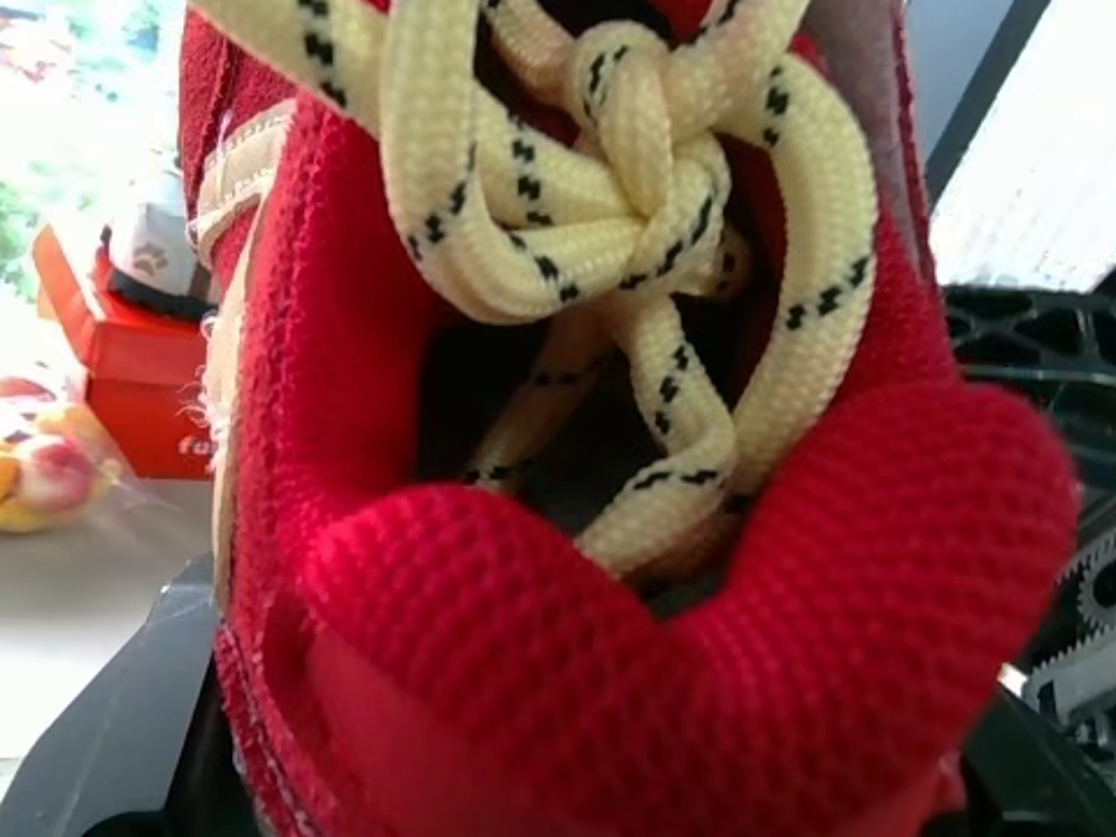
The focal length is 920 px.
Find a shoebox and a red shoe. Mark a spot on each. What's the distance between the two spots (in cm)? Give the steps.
Shoebox: at (142, 356), depth ≈ 36.1 cm
Red shoe: at (545, 770), depth ≈ 5.3 cm
Gap across the image ≈ 14.6 cm
Depth gap = 36.1 - 5.3 = 30.8 cm
Straight-line distance = sqrt(gap across the image^2 + depth gap^2) = sqrt(14.6^2 + 30.8^2) = 34.1 cm
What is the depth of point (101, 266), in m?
0.378
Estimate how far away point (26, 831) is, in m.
0.062
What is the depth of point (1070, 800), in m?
0.066
